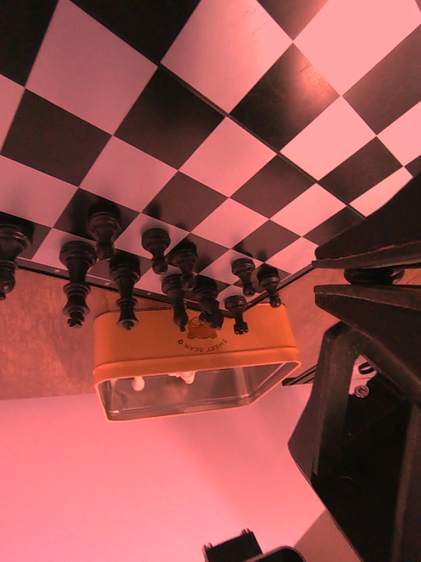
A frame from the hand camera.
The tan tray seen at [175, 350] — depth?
282 mm

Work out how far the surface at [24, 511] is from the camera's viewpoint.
456 mm

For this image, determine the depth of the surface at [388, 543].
120 mm

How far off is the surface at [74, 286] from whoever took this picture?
172 mm

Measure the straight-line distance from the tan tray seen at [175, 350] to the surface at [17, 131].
197 mm

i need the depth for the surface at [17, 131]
124 mm

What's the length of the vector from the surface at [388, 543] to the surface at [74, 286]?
167 mm

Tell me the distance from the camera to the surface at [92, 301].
271 mm

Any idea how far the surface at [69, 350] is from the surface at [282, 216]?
265 mm

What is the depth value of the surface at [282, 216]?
192 mm

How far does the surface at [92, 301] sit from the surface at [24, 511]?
380 mm

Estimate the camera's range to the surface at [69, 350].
349 mm

